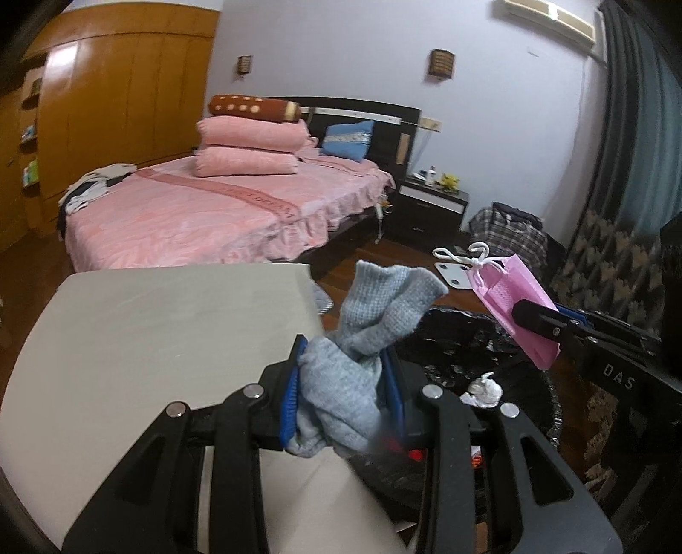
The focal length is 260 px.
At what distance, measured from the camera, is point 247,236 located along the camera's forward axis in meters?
0.79

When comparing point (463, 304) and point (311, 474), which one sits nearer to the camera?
point (311, 474)

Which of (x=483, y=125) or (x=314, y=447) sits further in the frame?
(x=483, y=125)

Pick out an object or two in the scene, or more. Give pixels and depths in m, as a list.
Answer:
- knotted grey sock [362, 341]: 0.090 m

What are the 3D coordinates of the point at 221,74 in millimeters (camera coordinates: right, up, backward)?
(-1544, 2596, -2275)

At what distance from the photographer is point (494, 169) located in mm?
1640

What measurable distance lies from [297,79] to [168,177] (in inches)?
65.39

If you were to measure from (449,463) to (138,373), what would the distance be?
36.1 cm

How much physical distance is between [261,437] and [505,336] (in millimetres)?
427

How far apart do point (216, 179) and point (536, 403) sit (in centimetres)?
149.5

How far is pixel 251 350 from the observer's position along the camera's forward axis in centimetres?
32.7

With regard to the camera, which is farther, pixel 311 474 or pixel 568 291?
pixel 568 291

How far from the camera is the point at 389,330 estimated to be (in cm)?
8.6

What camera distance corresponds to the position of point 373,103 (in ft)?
5.89

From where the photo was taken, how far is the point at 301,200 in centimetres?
106.9

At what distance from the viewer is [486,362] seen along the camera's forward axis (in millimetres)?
387

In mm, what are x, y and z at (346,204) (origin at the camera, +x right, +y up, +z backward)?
(19, 400, -1356)

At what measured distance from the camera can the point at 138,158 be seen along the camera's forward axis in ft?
6.96
